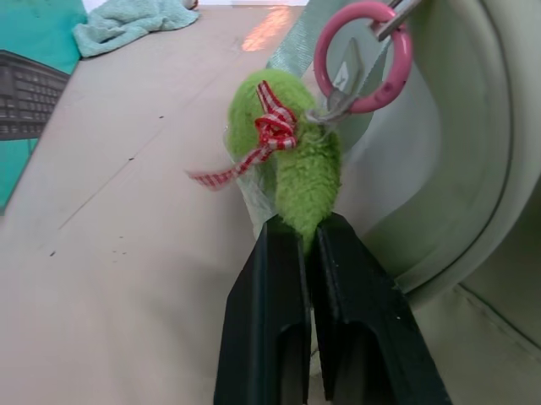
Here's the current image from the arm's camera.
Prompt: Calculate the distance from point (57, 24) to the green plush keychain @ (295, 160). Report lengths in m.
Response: 0.498 m.

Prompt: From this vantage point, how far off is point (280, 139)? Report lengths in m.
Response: 0.080 m.

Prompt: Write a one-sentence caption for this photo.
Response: A black gripper holds a fuzzy green keychain above a pale tabletop.

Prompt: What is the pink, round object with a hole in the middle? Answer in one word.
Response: Ring

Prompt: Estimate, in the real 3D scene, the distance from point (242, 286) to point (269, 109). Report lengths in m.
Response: 0.046 m.

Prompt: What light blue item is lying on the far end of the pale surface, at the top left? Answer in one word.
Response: Cloth

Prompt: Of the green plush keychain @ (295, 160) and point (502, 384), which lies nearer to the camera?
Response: The green plush keychain @ (295, 160).

